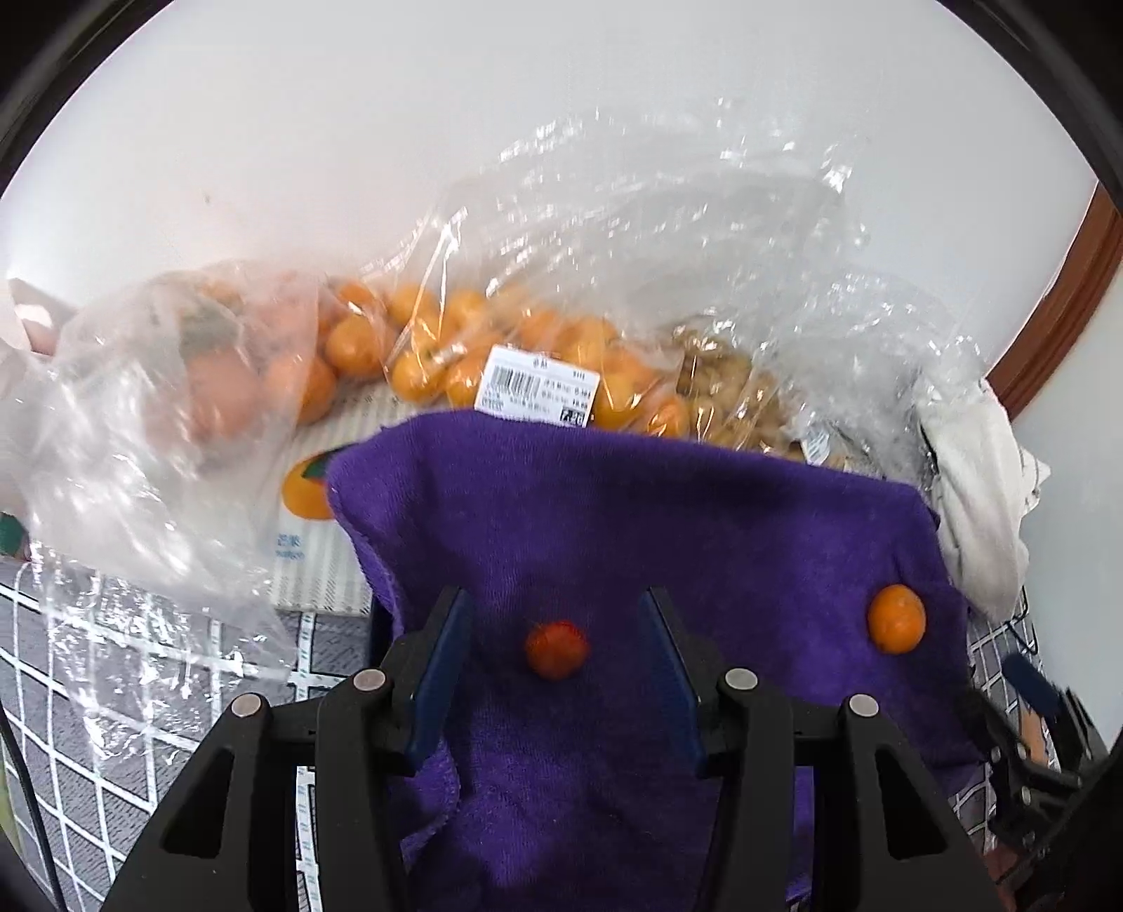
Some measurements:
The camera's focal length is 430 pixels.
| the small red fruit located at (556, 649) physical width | 0.023 m |
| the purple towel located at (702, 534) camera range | 0.207 m |
